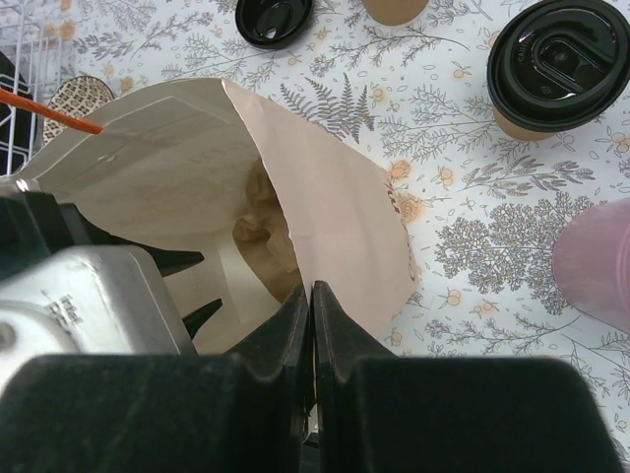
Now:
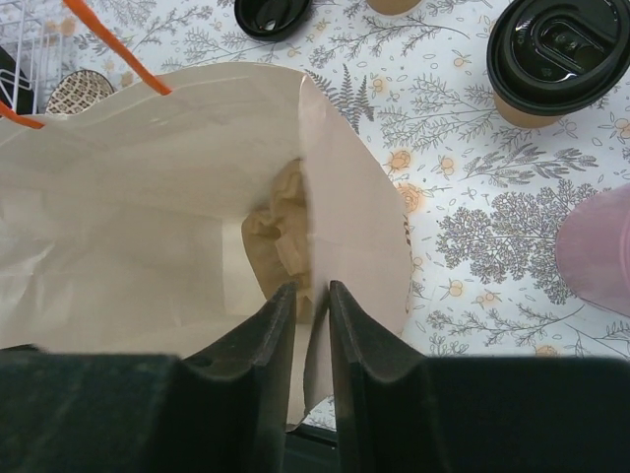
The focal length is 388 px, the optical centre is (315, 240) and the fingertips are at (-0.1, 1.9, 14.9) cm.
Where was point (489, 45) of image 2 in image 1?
[490, 60]
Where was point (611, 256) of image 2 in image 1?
[607, 269]
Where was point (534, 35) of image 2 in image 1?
[533, 53]
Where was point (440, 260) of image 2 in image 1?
[439, 270]
